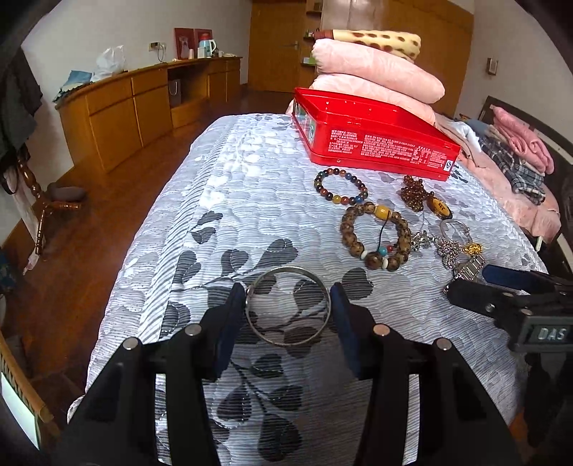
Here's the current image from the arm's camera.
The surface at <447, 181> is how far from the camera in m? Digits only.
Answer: 0.298
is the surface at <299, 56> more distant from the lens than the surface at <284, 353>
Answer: Yes.
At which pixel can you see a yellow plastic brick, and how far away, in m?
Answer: Yellow plastic brick not visible.
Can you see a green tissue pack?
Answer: No.
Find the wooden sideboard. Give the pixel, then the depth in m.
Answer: <136, 108>, 1.058 m
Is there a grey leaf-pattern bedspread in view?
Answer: Yes.
